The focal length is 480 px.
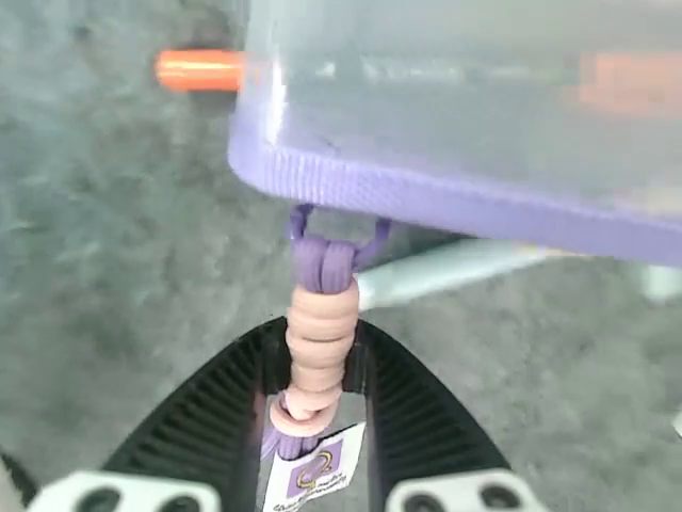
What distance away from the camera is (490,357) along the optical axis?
7.45 inches

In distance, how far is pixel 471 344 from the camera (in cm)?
18.6

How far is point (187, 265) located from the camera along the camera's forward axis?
17.0 cm

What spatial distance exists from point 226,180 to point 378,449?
0.098 meters

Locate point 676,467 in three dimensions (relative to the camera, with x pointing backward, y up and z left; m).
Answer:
(-0.221, -0.099, -0.157)

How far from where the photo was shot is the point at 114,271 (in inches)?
6.79

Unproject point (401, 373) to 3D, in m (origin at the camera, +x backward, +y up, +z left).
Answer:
(-0.109, -0.027, -0.015)

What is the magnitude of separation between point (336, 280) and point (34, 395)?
167 millimetres

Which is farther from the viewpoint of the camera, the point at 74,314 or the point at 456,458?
the point at 74,314

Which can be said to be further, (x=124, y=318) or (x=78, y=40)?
(x=124, y=318)

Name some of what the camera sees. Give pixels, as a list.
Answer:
- pull cord [322, 309]

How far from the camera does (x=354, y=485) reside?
0.747ft

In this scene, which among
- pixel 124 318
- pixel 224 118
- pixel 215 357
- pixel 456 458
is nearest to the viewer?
pixel 456 458

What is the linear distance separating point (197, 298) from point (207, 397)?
0.272 ft

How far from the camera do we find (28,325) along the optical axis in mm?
187

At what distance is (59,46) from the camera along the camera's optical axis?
132 millimetres

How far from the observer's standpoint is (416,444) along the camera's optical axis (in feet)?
0.287

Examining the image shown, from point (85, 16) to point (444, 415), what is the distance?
0.133m
